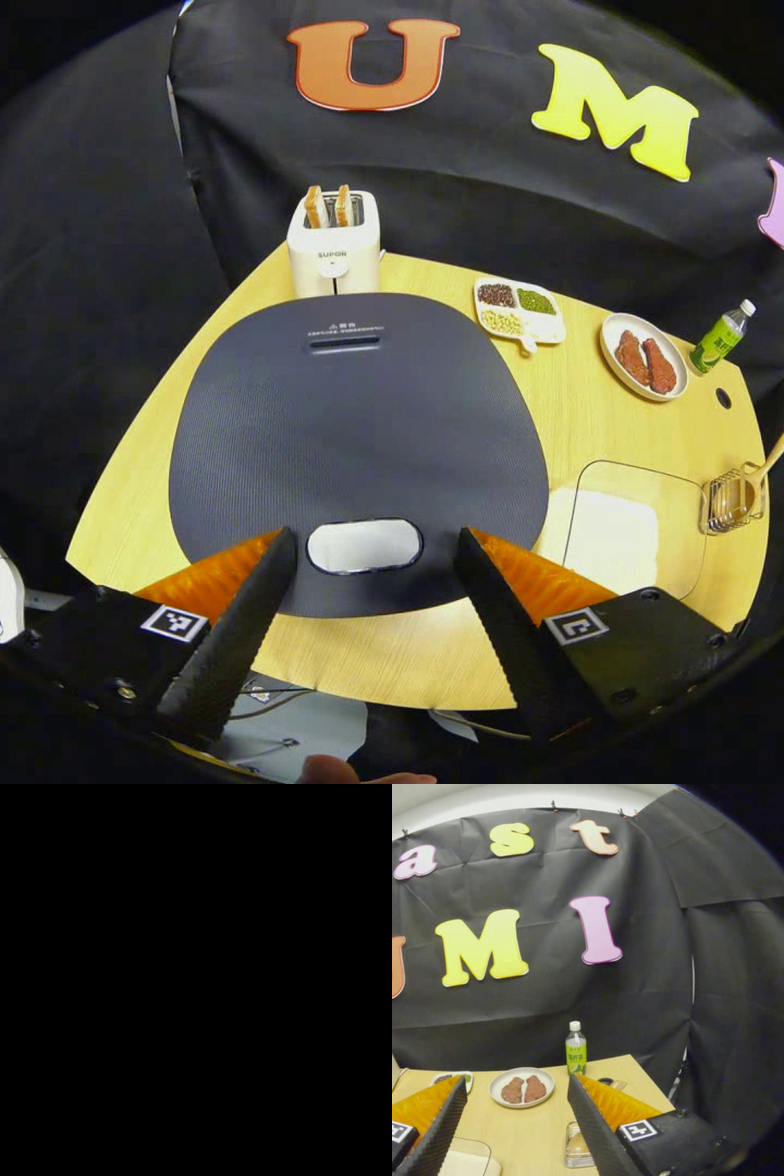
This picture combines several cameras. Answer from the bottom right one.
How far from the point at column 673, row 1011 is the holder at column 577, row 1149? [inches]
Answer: Straight line: 31.2 inches.
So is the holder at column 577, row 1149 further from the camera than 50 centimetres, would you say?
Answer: No
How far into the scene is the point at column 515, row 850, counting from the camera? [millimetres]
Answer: Approximately 737 millimetres.
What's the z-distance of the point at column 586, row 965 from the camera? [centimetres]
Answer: Maybe 81.8 centimetres.
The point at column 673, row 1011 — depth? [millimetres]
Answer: The camera is 923 millimetres from the point at column 673, row 1011.
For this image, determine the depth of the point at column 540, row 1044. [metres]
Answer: About 0.790 metres.
